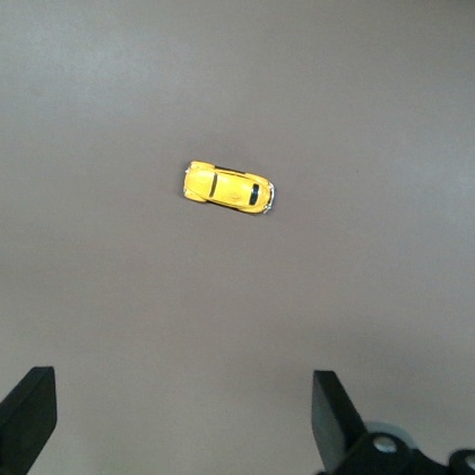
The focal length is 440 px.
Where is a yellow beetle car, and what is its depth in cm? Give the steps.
Position in the image: (248, 192)
Edges: (185, 178), (273, 199)
Span in pixels = sqrt((273 - 185)**2 + (199 - 178)**2) = 90 px
True span ~ 10.9 cm
Depth = focal length * true span / span in pixels = 440 * 10.9 / 90 = 53.3 cm
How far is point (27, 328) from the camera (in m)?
0.585
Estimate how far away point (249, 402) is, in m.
0.574
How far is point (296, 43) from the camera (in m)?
0.528
